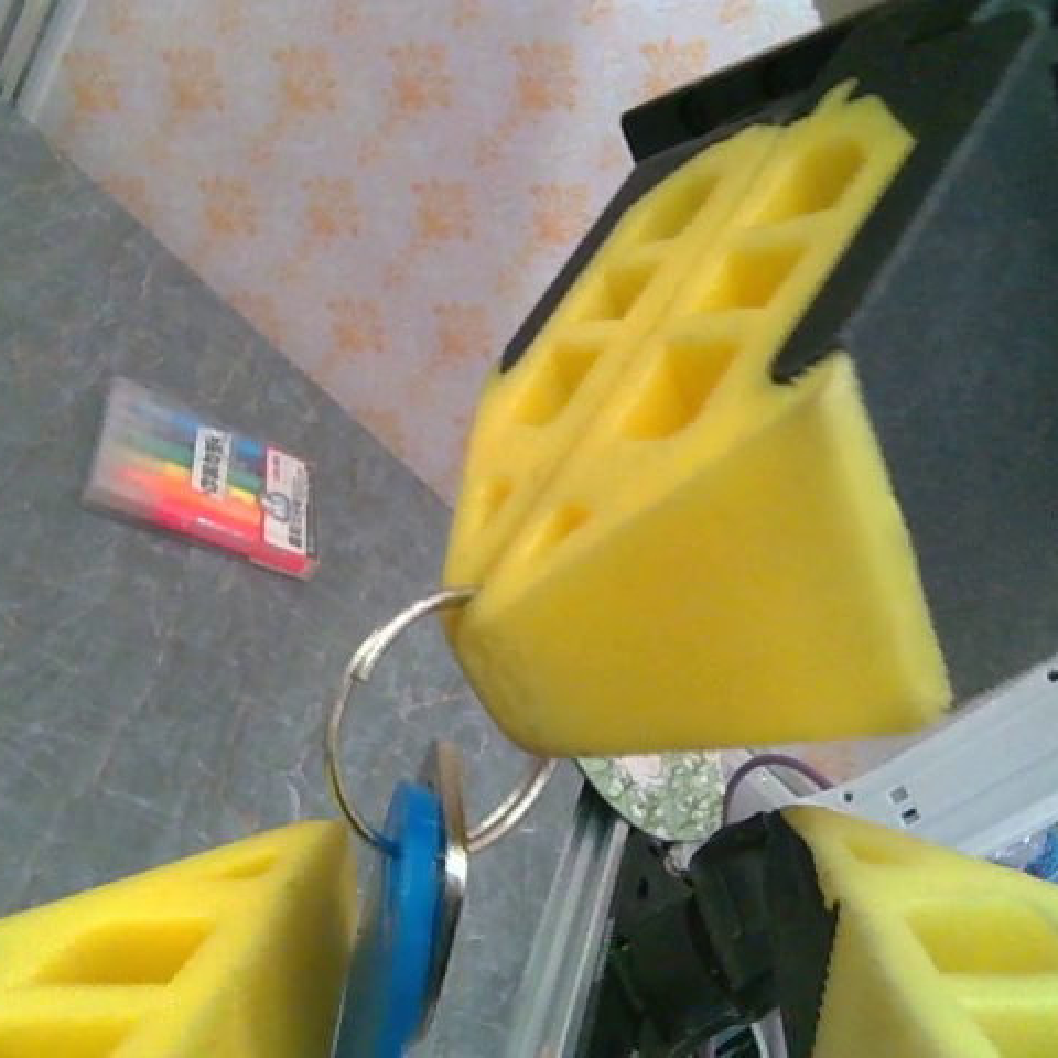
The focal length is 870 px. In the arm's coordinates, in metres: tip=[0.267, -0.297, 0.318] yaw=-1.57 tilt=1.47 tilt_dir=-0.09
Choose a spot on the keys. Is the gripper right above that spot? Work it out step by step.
Keys: pixel (411, 895)
Where the gripper would land: (569, 851)
Gap right in the image ≈ -0.016 m
Gap up in the image ≈ -0.010 m
Image right, in the arm's axes = (cos(yaw), sin(yaw)) = (cos(-1.57), sin(-1.57)) = (0.001, -1.000)
Image up, in the arm's axes = (-sin(yaw), cos(yaw)) = (1.000, 0.001)
Move = gap right × image right + gap up × image up = -0.016 × (0.001, -1.000) + (-0.010) × (1.000, 0.001) = (-0.010, 0.016) m
Goal = tip + move = (0.267, -0.297) + (-0.010, 0.016) = (0.257, -0.281) m
Length of the move = √((-0.010)² + 0.016²) = 0.019 m
Lined up (within 0.02 m)? 0.019 < 0.02, so yes
